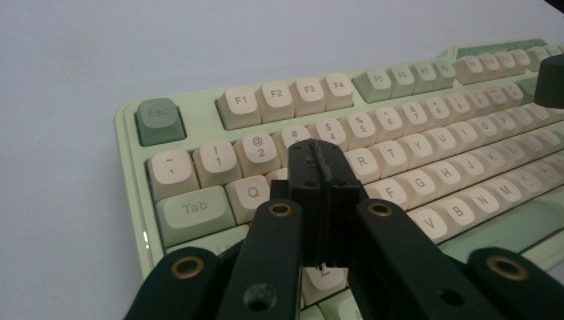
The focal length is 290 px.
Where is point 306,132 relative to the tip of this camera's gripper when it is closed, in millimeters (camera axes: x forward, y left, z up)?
(28, -2, 15)

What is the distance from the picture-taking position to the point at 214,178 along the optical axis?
120 millimetres

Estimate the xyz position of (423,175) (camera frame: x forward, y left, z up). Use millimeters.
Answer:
(145, -71, -8)

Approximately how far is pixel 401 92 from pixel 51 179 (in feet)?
0.644

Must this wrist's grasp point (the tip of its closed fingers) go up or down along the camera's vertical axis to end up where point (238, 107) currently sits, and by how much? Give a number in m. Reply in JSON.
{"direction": "up", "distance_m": 0.027}

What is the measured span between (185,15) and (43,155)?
154 mm

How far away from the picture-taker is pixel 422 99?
18.2 cm

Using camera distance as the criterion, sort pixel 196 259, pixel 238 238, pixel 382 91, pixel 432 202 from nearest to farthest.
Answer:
pixel 196 259 < pixel 238 238 < pixel 432 202 < pixel 382 91

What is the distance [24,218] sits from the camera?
0.127 metres

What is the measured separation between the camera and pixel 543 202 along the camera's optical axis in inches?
6.09

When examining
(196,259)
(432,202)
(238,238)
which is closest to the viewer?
(196,259)

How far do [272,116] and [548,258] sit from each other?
0.503 ft

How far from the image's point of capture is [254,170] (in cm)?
12.7

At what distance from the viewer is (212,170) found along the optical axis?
119 mm

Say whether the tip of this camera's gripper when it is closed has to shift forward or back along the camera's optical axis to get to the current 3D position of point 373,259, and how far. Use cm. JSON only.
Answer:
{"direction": "back", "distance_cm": 4.9}

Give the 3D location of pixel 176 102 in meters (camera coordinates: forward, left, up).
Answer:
(0.141, 0.052, 0.029)

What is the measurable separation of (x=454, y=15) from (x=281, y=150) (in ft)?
1.104

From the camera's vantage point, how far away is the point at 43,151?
0.481 ft

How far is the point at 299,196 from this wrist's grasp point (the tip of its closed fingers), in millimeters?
36

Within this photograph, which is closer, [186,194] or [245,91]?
[186,194]

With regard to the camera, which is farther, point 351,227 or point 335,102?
point 335,102

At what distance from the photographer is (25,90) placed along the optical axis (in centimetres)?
16.6

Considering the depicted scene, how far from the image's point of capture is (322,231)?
0.078 m

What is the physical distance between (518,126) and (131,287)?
23.7 centimetres

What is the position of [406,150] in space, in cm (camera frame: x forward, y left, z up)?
(15.2, -6.6, 0.5)

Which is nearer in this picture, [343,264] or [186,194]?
[343,264]
